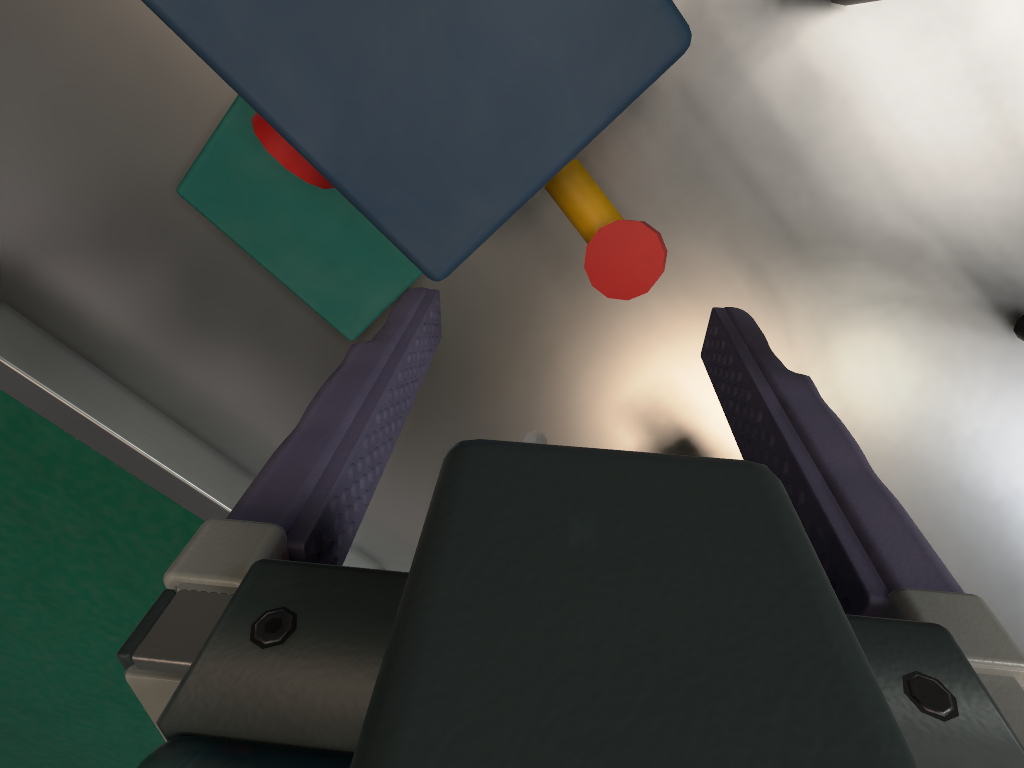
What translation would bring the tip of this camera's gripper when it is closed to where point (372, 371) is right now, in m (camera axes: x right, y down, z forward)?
(-0.050, 0.016, -0.045)

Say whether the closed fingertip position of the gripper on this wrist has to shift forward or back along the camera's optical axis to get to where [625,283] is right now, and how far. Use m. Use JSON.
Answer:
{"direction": "forward", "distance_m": 0.079}

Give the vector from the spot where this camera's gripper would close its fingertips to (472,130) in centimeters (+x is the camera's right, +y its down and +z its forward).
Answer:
(-3.4, -7.9, 4.3)

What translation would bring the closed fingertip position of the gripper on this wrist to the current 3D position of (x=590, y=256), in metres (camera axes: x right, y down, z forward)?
(0.018, -0.039, 0.081)

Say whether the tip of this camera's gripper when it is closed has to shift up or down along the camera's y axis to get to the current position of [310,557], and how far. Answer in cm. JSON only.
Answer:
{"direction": "down", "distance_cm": 4.6}

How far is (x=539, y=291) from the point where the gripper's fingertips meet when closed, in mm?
192

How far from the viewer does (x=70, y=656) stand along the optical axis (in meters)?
2.32

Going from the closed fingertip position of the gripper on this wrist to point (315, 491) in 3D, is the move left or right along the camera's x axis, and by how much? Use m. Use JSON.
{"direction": "left", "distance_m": 0.051}

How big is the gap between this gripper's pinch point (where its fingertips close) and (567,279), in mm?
188

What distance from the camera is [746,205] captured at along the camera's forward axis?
1.032 feet

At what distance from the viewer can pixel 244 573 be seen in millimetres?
72

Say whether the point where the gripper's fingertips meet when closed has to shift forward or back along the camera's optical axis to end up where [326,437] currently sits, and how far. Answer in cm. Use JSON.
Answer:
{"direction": "back", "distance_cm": 6.6}

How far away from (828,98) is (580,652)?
341mm

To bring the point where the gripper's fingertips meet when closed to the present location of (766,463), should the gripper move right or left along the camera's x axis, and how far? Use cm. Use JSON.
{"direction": "right", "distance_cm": 3.5}

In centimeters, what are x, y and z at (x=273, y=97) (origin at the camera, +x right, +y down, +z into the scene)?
(-9.2, -11.1, 20.9)

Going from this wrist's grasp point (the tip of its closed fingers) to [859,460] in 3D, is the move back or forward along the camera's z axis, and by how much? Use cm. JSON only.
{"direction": "back", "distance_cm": 6.6}

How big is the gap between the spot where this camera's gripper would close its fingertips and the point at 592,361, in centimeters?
21.4

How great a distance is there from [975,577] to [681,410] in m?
0.31

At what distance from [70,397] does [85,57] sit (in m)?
0.23

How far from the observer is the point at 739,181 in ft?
1.01
